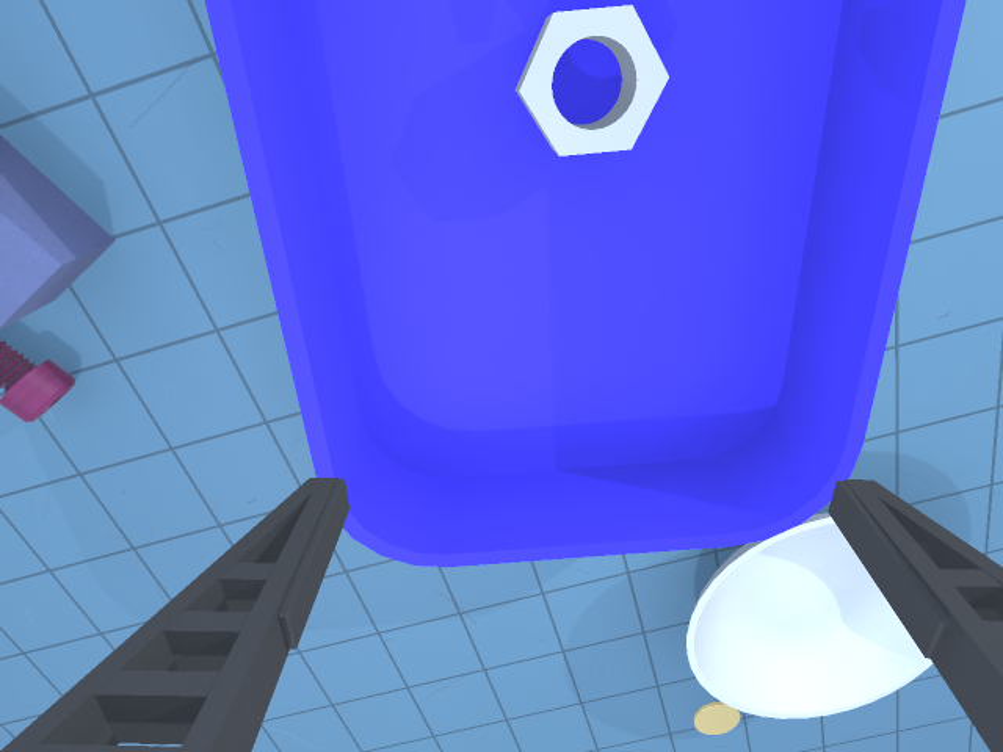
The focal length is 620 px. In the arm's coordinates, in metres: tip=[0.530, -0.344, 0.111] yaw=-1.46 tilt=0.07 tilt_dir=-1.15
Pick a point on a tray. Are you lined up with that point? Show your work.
Tray: pixel (585, 282)
Where the gripper would land: (532, 290)
Offset right in the image ≈ 0.016 m
Offset up in the image ≈ 0.002 m
Image right, in the arm's axes = (cos(yaw), sin(yaw)) = (cos(-1.46), sin(-1.46)) = (0.111, -0.994)
Image up, in the arm's axes = (-sin(yaw), cos(yaw)) = (0.994, 0.111)
Move = offset right × image right + offset up × image up = 0.016 × (0.111, -0.994) + 0.002 × (0.994, 0.111) = (0.004, -0.016) m
New position = tip + move = (0.530, -0.344) + (0.004, -0.016) = (0.534, -0.360) m
Length of the move = √(0.004² + (-0.016)²) = 0.016 m
Lined up (within 0.02 m)? 0.016 < 0.02, so yes
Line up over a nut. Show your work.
Nut: pixel (633, 71)
Where the gripper would land: (532, 290)
Offset right in the image ≈ 0.024 m
Offset up in the image ≈ 0.061 m
Image right, in the arm's axes = (cos(yaw), sin(yaw)) = (cos(-1.46), sin(-1.46)) = (0.111, -0.994)
Image up, in the arm's axes = (-sin(yaw), cos(yaw)) = (0.994, 0.111)
Move = offset right × image right + offset up × image up = 0.024 × (0.111, -0.994) + 0.061 × (0.994, 0.111) = (0.063, -0.017) m
New position = tip + move = (0.530, -0.344) + (0.063, -0.017) = (0.593, -0.361) m
Length of the move = √(0.063² + (-0.017)²) = 0.065 m
Lined up to begin with (within 0.02 m)? 0.065 ≥ 0.02, so no
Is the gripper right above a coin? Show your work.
Coin: pixel (715, 718)
Where the gripper would land: (532, 290)
Offset right in the image ≈ 0.086 m
Offset up in the image ≈ -0.211 m
Image right, in the arm's axes = (cos(yaw), sin(yaw)) = (cos(-1.46), sin(-1.46)) = (0.111, -0.994)
Image up, in the arm's axes = (-sin(yaw), cos(yaw)) = (0.994, 0.111)
Move = offset right × image right + offset up × image up = 0.086 × (0.111, -0.994) + (-0.211) × (0.994, 0.111) = (-0.200, -0.109) m
New position = tip + move = (0.530, -0.344) + (-0.200, -0.109) = (0.330, -0.453) m
Length of the move = √((-0.200)² + (-0.109)²) = 0.228 m
Lined up (within 0.02 m)? 0.228 ≥ 0.02, so no
